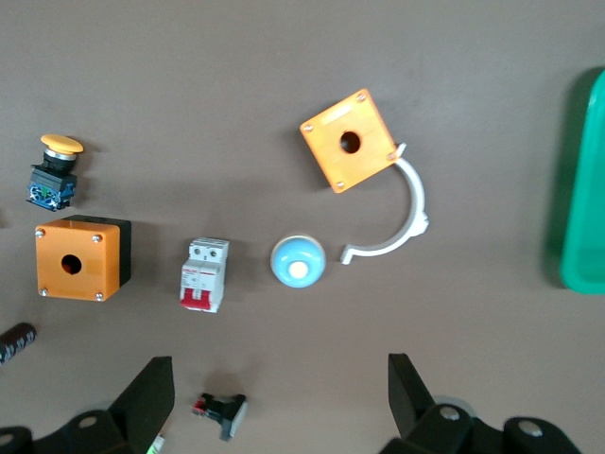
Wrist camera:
Suppose a robot must pull the green tray at pixel 582,257, not push it, so it lines up with the image centre. Which side of the green tray at pixel 582,257 should the gripper hold, left or right? left
In a left-right flipped copy of this picture, which side would the capacitor be on relative to the blue round button at pixel 297,257, left or right? right
Printing this photo line by line beginning at the top, would the blue round button at pixel 297,257 start printing later than the capacitor? no
If the photo were flipped upside down, which of the blue round button at pixel 297,257 or the capacitor would end up nearer the bottom edge? the blue round button
If only the right half of the picture were kept, would the capacitor be cropped out? yes
Panning which way, right or left, would be sensible if you want the green tray at pixel 582,257 centred in the shot? right
